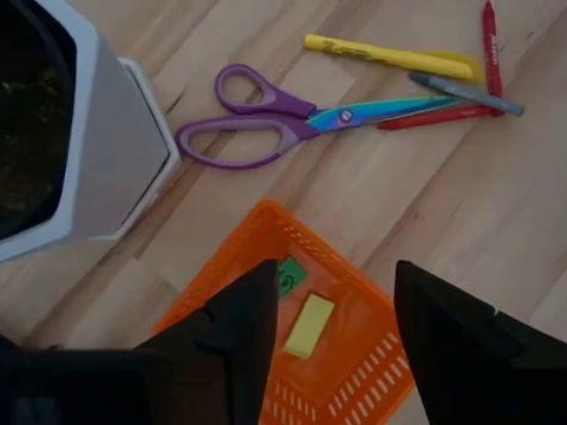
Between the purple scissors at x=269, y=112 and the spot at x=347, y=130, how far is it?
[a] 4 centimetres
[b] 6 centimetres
b
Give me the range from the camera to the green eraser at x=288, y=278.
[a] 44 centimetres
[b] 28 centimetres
b
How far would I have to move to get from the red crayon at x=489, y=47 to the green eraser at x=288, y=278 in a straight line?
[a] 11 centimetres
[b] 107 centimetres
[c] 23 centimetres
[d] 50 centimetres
c
